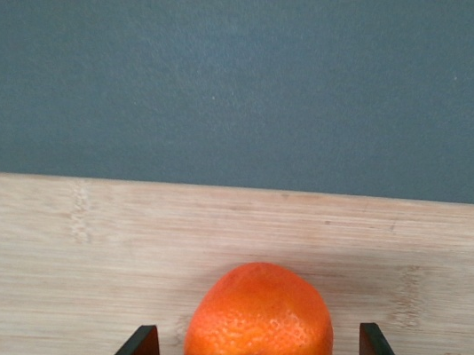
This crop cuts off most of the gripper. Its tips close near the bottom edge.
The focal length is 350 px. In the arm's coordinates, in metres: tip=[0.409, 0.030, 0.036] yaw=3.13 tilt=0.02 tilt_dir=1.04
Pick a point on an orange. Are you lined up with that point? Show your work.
Orange: at (258, 345)
Going straight down, the gripper lands at: (260, 346)
Error right in the image ≈ 0.002 m
Error up in the image ≈ 0.015 m
Image right, in the arm's axes = (cos(yaw), sin(yaw)) = (cos(3.13), sin(3.13)) = (-1.000, 0.012)
Image up, in the arm's axes = (-sin(yaw), cos(yaw)) = (-0.012, -1.000)
Move = error right × image right + error up × image up = 0.002 × (-1.000, 0.012) + 0.015 × (-0.012, -1.000) = (-0.002, -0.015) m
Goal = tip + move = (0.409, 0.030) + (-0.002, -0.015) = (0.407, 0.015) m
Distance to move = √((-0.002)² + (-0.015)²) = 0.015 m
Lined up (within 0.02 m)? 0.015 < 0.02, so yes
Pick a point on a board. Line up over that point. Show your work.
Board: at (100, 257)
Going straight down, the gripper lands at: (260, 346)
Error right in the image ≈ -0.090 m
Error up in the image ≈ 0.039 m
Image right, in the arm's axes = (cos(yaw), sin(yaw)) = (cos(3.13), sin(3.13)) = (-1.000, 0.012)
Image up, in the arm's axes = (-sin(yaw), cos(yaw)) = (-0.012, -1.000)
Move = error right × image right + error up × image up = -0.090 × (-1.000, 0.012) + 0.039 × (-0.012, -1.000) = (0.090, -0.040) m
Goal = tip + move = (0.409, 0.030) + (0.090, -0.040) = (0.499, -0.010) m
Distance to move = √(0.090² + (-0.040)²) = 0.098 m
Lined up already (within 0.02 m)? 0.098 ≥ 0.02, so no
